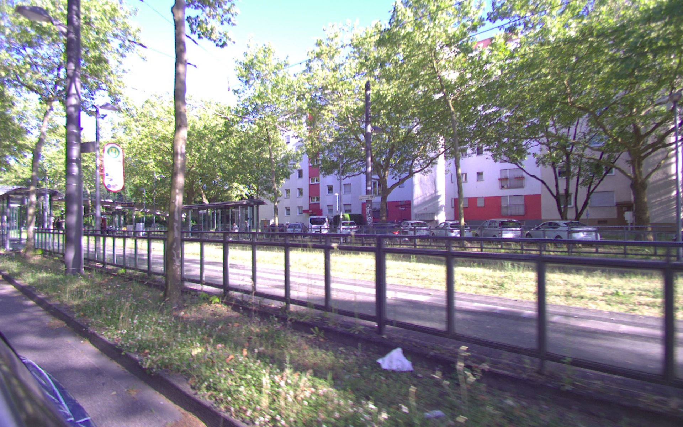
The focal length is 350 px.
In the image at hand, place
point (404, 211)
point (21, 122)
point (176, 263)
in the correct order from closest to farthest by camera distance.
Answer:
1. point (176, 263)
2. point (21, 122)
3. point (404, 211)

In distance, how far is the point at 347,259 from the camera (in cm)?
1320

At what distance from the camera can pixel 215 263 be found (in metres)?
9.37

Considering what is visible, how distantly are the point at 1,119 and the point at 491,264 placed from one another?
1039 inches

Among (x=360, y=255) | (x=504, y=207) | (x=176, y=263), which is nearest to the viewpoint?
(x=176, y=263)

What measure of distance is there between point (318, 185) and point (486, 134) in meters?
29.5

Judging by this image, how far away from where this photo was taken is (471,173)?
39.5 metres

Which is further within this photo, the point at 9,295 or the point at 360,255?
the point at 360,255

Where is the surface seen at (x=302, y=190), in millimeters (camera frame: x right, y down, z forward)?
(-5371, -3352, 56058)

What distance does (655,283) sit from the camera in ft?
24.8

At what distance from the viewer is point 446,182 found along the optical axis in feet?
127

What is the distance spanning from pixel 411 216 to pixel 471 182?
26.3ft

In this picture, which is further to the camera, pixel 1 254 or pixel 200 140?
pixel 200 140

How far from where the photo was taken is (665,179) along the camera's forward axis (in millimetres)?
27177

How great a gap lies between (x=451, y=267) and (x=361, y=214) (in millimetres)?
37193

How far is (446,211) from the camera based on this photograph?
126 feet

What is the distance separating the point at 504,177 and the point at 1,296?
39.3 m

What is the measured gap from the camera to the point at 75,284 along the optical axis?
24.2 ft

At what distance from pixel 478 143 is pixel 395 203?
20232 millimetres

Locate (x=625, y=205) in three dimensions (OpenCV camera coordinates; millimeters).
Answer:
(25904, -556, 31780)

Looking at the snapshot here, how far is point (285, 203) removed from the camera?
55.6 metres

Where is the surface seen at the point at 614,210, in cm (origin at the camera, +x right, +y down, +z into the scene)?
(2525, -18, 3220)
